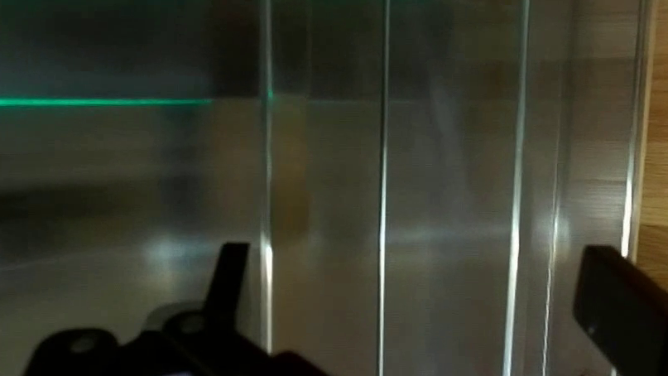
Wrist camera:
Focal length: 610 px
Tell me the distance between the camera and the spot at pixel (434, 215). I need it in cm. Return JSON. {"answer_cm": 32.8}
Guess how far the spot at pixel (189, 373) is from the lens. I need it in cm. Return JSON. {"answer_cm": 10.7}
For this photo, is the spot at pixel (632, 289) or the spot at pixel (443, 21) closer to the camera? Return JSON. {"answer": "spot at pixel (632, 289)"}
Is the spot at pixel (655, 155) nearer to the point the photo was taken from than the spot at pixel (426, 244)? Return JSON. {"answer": false}
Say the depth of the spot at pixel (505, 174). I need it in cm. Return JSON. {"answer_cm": 37.0}
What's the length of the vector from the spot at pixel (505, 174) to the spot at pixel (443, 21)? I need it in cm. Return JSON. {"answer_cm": 10.2}
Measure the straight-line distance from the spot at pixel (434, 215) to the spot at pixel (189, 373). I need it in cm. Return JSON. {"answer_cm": 23.6}
